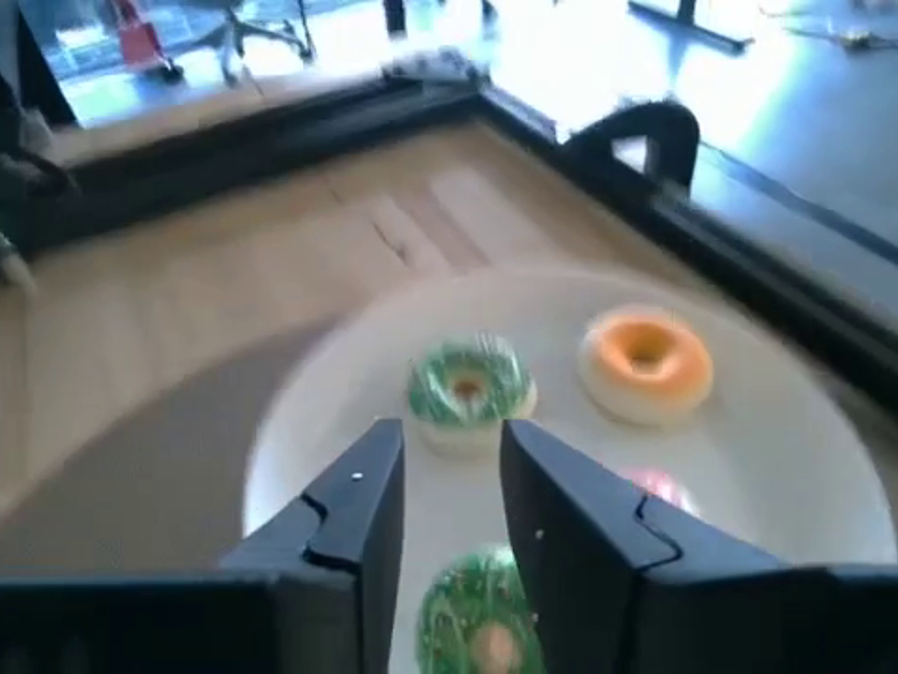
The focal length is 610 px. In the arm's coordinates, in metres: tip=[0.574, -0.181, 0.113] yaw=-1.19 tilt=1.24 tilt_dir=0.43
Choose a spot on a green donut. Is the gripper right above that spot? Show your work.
Green donut: at (477, 618)
Going straight down, the gripper lands at: (483, 609)
Gap right in the picture ~ -0.001 m
Gap up in the picture ~ -0.001 m
Picture right, in the arm's axes = (cos(yaw), sin(yaw)) = (cos(-1.19), sin(-1.19)) = (0.372, -0.928)
Picture up, in the arm's axes = (-sin(yaw), cos(yaw)) = (0.928, 0.372)
Move = gap right * picture right + gap up * picture up = -0.001 * (0.372, -0.928) + (-0.001) * (0.928, 0.372) = (-0.001, 0.001) m
Target = tip + move = (0.574, -0.181) + (-0.001, 0.001) = (0.573, -0.180) m
Length of the move = sqrt((-0.001)**2 + 0.001**2) = 0.001 m
Lined up (within 0.02 m)? 0.001 < 0.02, so yes
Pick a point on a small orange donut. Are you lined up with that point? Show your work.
Small orange donut: at (646, 360)
Going straight down, the gripper lands at: (483, 609)
Gap right in the picture ~ 0.068 m
Gap up in the picture ~ 0.094 m
Picture right, in the arm's axes = (cos(yaw), sin(yaw)) = (cos(-1.19), sin(-1.19)) = (0.372, -0.928)
Picture up, in the arm's axes = (-sin(yaw), cos(yaw)) = (0.928, 0.372)
Move = gap right * picture right + gap up * picture up = 0.068 * (0.372, -0.928) + 0.094 * (0.928, 0.372) = (0.113, -0.028) m
Target = tip + move = (0.574, -0.181) + (0.113, -0.028) = (0.687, -0.209) m
Length of the move = sqrt(0.113**2 + (-0.028)**2) = 0.116 m
Lined up (within 0.02 m)? 0.116 >= 0.02, so no
